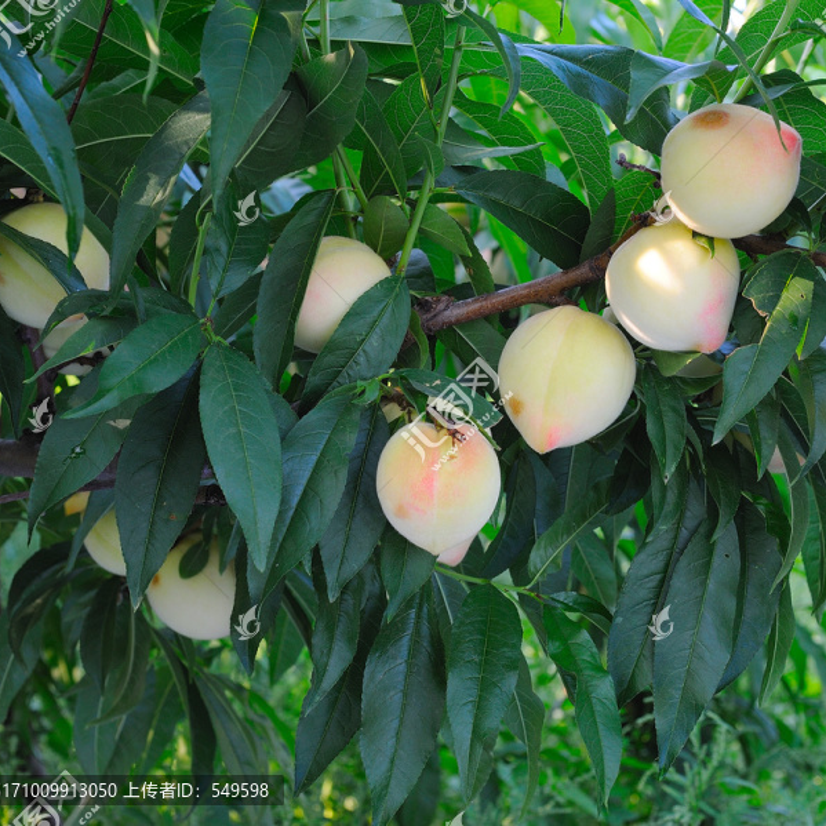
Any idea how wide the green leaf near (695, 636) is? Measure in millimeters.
31 millimeters.

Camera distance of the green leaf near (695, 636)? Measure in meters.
0.685 meters.

